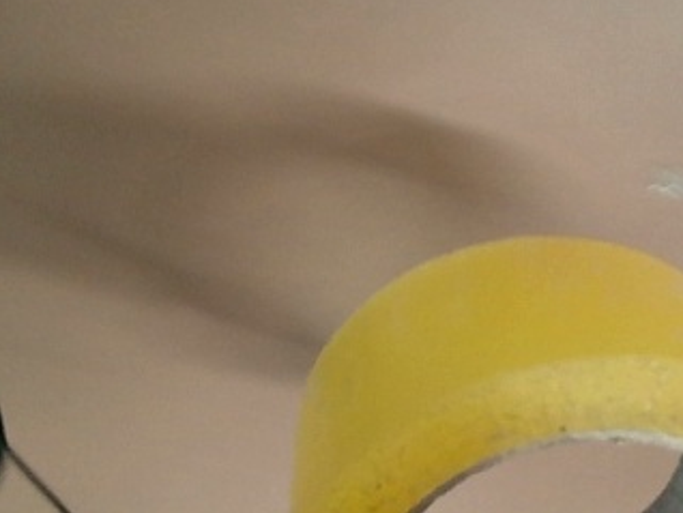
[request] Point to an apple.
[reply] I can't find the apple in this picture.
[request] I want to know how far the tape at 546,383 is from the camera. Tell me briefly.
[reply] Along the camera's viewing axis, the tape at 546,383 is 13.8 cm out.
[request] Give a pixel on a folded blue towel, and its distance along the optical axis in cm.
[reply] I'd need a view that shows the folded blue towel, and this one doesn't.
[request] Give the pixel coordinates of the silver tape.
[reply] I can't find the silver tape in this picture.
